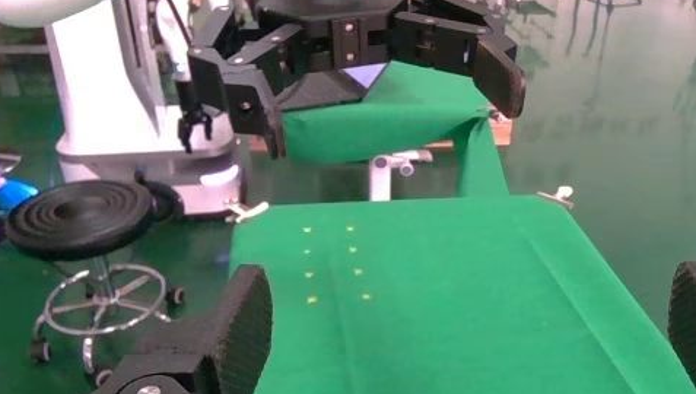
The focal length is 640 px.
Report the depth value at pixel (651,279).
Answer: 73.0 inches
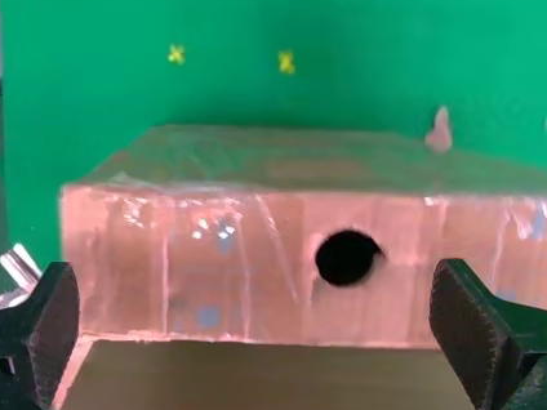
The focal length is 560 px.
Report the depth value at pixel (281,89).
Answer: 15.2 inches
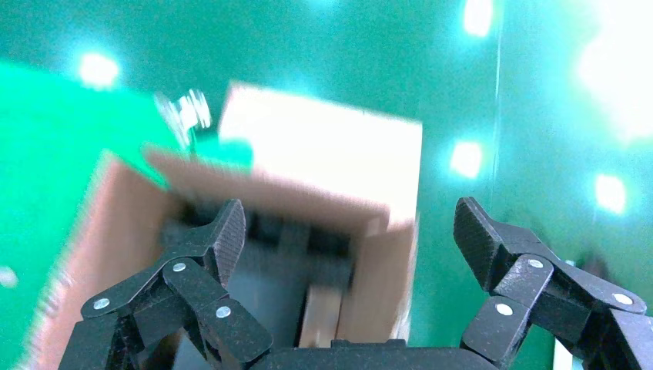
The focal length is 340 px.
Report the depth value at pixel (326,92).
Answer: 19.5 inches
